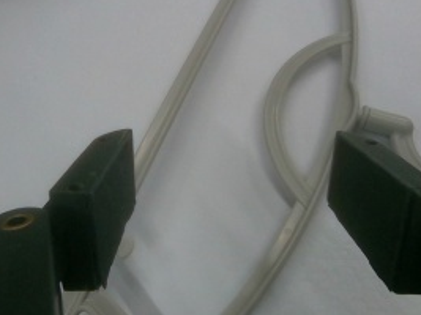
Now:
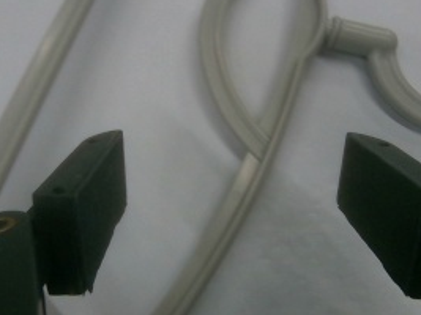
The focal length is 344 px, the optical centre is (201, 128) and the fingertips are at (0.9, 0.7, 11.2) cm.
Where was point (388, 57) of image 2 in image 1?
[406, 138]
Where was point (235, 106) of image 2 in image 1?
[286, 161]
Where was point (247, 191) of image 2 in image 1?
[295, 229]
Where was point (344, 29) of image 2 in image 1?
[371, 115]
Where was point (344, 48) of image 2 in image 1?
[372, 129]
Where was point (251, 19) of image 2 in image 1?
[302, 102]
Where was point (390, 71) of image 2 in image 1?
[407, 149]
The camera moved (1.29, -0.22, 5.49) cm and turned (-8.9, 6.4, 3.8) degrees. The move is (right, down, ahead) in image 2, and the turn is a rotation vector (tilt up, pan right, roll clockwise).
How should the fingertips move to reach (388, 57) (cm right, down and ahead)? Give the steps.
In image 1: (406, 138)
Lens distortion: small
Corrected for the turn = (406, 138) rotated by (8.9, -6.4, -3.8) degrees = (357, 73)
Disparity in x = 357 - 388 = -31 px
Pixels from centre = 357 - 201 = 156 px
Depth = (focal length * move right - pixels from centre * move ahead) / disparity = (344 * 1.29 - 156 * 5.49) / (-31) = (443.76 - 856.44) / (-31) = -412.68 / (-31) = 13.3 cm
Right of the camera = (x - centre x) * depth / focal length = (388 - 201) * 13.3 / 344 = 7.2 cm
Down from the camera = (y - centre y) * depth / focal length = (57 - 128) * 13.3 / 344 = -2.7 cm
Offset = (right, down, depth) - fingertips = (7.2, -2.7, 13.3) - (0.9, 0.7, 11.2) = (6.3, -3.4, 2.1) cm
If I closed now, would that point be between the fingertips? no
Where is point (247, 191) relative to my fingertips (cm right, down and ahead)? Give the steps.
In image 1: (295, 229)
Lens distortion: small
Corrected for the turn = (295, 229) rotated by (8.9, -6.4, -3.8) degrees = (257, 167)
Disparity in y = 167 - 191 = -24 px
Pixels from centre = 167 - 128 = 39 px
Depth = (focal length * move down - pixels from centre * move ahead) / disparity = (344 * (-0.22) - 39 * 5.49) / (-24) = (-75.68 - 214.11) / (-24) = -289.79 / (-24) = 12.1 cm
Right of the camera = (x - centre x) * depth / focal length = (247 - 201) * 12.1 / 344 = 1.6 cm
Down from the camera = (y - centre y) * depth / focal length = (191 - 128) * 12.1 / 344 = 2.2 cm
Offset = (right, down, depth) - fingertips = (1.6, 2.2, 12.1) - (0.9, 0.7, 11.2) = (0.7, 1.5, 0.9) cm
If I closed now, would that point be between the fingertips? maybe
